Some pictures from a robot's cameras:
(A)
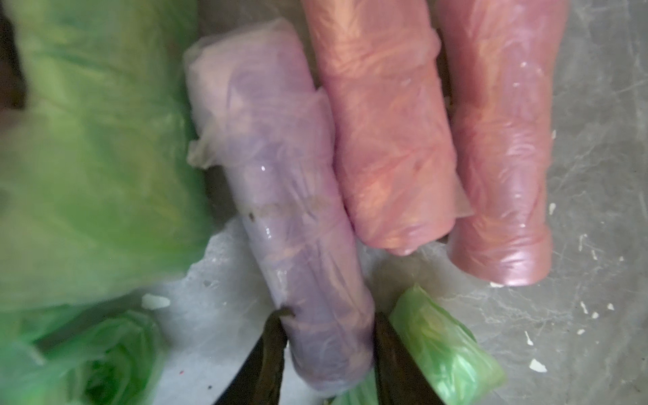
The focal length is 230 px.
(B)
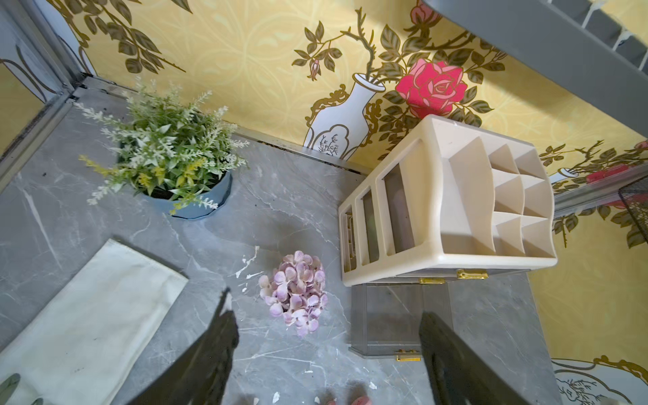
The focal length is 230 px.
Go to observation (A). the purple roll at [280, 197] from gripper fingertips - 61 mm
